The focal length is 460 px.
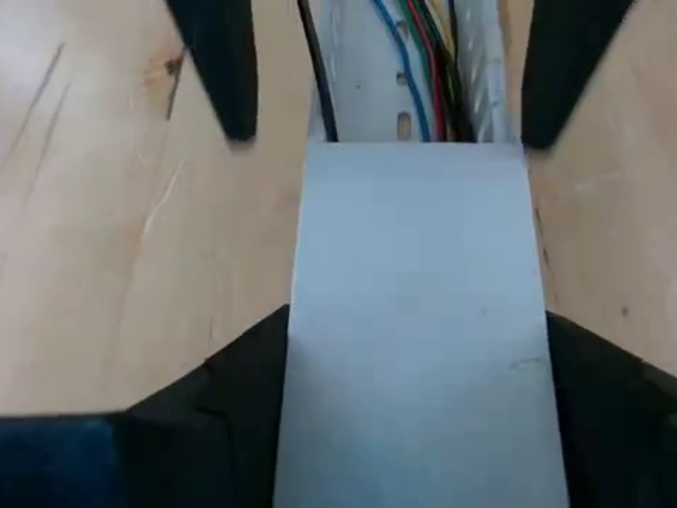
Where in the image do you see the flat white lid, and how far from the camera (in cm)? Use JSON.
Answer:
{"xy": [415, 325], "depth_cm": 8.3}

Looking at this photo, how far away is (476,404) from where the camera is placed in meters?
0.077

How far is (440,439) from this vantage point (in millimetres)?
75

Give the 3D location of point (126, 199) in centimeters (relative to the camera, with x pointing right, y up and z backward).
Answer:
(-7.3, 1.9, -16.3)

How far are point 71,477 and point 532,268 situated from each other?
0.078 metres

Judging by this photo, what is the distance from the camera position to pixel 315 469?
76 mm

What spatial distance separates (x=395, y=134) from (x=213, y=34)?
0.168 feet

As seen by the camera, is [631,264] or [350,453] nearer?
[350,453]

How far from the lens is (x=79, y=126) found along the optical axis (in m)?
0.177

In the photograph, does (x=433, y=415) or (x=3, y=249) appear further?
(x=3, y=249)

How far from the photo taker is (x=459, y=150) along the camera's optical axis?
9.7 centimetres

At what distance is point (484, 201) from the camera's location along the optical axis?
9.2cm

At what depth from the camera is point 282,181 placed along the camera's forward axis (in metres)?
0.161

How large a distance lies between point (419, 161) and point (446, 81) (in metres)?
0.042

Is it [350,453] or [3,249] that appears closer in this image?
[350,453]

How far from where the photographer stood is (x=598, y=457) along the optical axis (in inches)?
2.88

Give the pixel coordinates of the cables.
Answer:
(415,41)

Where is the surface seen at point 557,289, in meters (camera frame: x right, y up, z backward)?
(0.068, -0.011, -0.137)

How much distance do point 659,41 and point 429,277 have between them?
0.545ft
